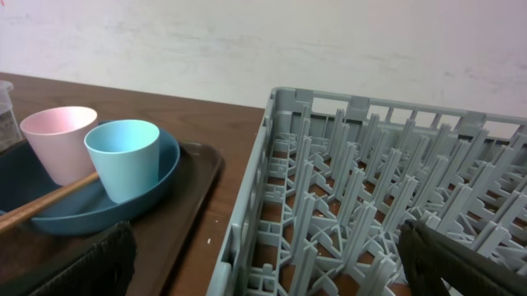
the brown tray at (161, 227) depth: 301 mm
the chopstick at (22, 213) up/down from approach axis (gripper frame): Down by 77 mm
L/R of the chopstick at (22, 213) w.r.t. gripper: Left
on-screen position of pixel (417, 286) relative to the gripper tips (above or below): Below
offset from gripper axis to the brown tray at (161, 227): Left by 113 mm, down by 137 mm
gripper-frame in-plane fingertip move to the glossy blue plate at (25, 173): Left by 289 mm, down by 93 mm
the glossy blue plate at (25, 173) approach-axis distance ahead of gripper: 206 mm
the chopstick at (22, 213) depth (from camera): 229 mm
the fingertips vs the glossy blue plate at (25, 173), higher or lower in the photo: Lower
